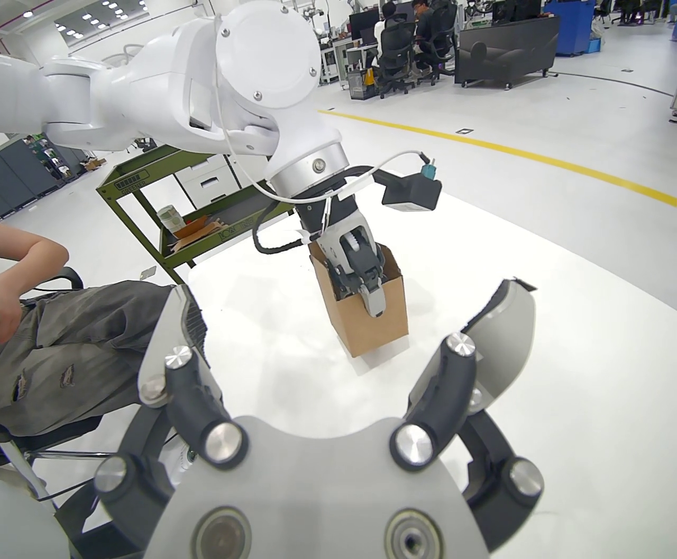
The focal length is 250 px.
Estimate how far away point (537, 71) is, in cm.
319.1
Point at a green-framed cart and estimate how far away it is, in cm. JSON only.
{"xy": [238, 210], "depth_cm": 118.6}
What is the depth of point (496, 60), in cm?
303.0
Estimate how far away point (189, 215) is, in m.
1.198
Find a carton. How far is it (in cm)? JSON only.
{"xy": [363, 332], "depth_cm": 29.3}
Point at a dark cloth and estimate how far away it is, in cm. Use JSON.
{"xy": [74, 355], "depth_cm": 53.5}
